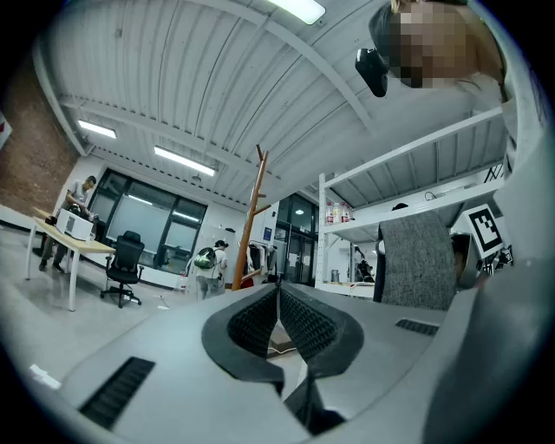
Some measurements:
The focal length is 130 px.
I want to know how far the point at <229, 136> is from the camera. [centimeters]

186.6 cm.

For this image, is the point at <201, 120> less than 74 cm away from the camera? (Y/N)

N.

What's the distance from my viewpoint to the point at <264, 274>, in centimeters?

378.9 cm.

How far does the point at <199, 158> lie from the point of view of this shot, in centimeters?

234.9 cm.

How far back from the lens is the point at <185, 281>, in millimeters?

2713 mm.

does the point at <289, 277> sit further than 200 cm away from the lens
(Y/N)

Y.

